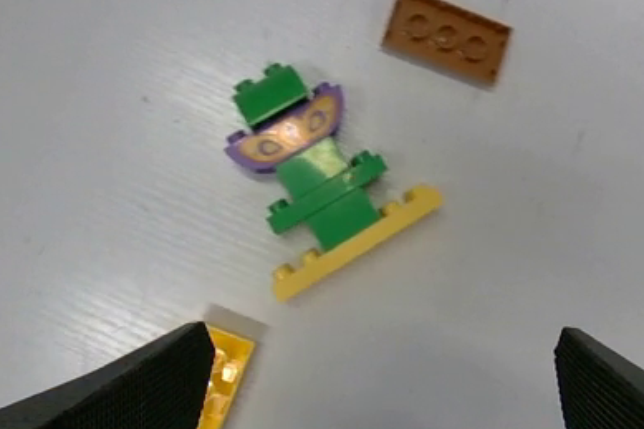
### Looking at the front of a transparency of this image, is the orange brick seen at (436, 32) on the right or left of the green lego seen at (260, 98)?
Right

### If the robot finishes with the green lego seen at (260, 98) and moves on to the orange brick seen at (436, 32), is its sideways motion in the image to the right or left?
Right

